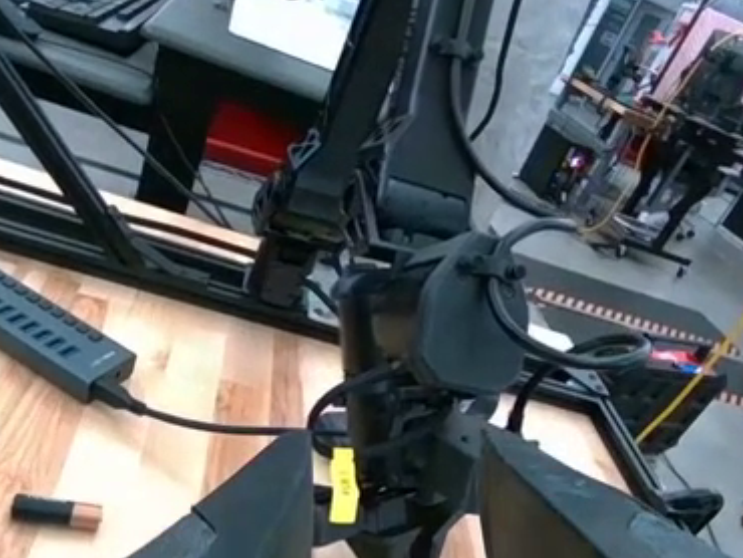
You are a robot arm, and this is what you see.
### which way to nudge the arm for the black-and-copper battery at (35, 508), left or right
To center on the black-and-copper battery at (35, 508), the arm must translate left.

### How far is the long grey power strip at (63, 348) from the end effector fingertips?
The long grey power strip at (63, 348) is located 41.0 cm from the end effector's fingertips.

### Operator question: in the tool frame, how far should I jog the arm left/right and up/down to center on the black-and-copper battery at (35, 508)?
The in-plane displacement from the gripper axis to the black-and-copper battery at (35, 508) amounts to 17.9 cm to the left and 15.9 cm down.

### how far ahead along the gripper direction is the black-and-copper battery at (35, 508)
The axial distance from the jaws to the black-and-copper battery at (35, 508) is 21.6 cm.

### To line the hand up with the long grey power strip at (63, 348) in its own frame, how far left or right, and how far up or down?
To line the gripper up with the long grey power strip at (63, 348) in its own frame, it should move 20.3 cm to the left and 10.7 cm down.

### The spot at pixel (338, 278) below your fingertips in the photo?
No.

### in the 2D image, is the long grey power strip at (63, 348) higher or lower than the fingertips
The long grey power strip at (63, 348) is higher in the 2D image.

